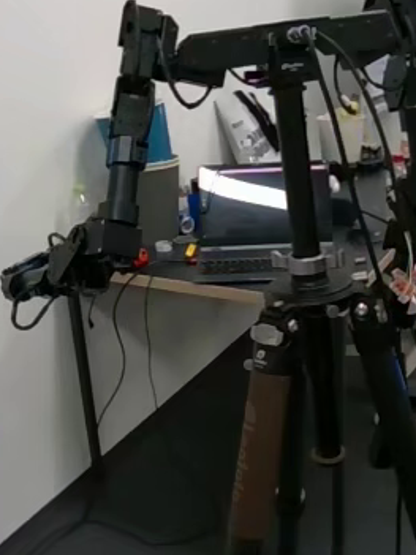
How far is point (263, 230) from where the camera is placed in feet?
5.572

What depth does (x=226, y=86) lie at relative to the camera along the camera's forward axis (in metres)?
2.307

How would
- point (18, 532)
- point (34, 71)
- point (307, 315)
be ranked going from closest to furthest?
point (307, 315), point (34, 71), point (18, 532)

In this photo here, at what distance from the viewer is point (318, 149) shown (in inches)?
102.92

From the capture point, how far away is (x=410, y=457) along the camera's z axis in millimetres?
671

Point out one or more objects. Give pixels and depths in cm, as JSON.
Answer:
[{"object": "black tripod", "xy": [310, 369], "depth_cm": 72.1}]

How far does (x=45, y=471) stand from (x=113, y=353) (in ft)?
1.249

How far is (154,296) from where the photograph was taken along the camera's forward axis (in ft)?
6.735

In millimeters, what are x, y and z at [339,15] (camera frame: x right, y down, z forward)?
(698, -1398, 3217)

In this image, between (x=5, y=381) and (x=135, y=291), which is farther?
(x=135, y=291)

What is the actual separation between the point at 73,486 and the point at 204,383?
67.4 centimetres

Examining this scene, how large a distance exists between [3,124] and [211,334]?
1.232 metres

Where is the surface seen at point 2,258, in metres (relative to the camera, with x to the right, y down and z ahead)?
(-0.493, -0.047, 1.507)

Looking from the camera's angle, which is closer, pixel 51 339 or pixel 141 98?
pixel 141 98

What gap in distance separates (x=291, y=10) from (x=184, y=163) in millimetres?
1086

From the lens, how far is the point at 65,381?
175.4cm

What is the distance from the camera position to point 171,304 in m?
2.147

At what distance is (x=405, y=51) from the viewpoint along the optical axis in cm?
65.1
